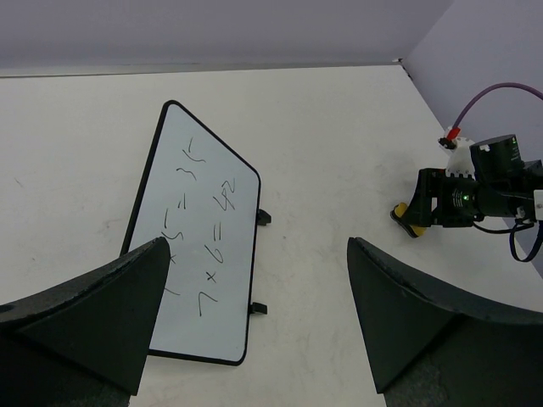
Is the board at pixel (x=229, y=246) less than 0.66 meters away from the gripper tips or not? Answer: Yep.
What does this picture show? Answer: A white board with dark marks on it lies on a pale surface between two dark gripper fingers, with a black device with a purple cable at the right.
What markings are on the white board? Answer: Short dark lines, squiggles and crosses
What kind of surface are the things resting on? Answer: They are on a plain, pale, flat surface with grey walls or panels behind it.
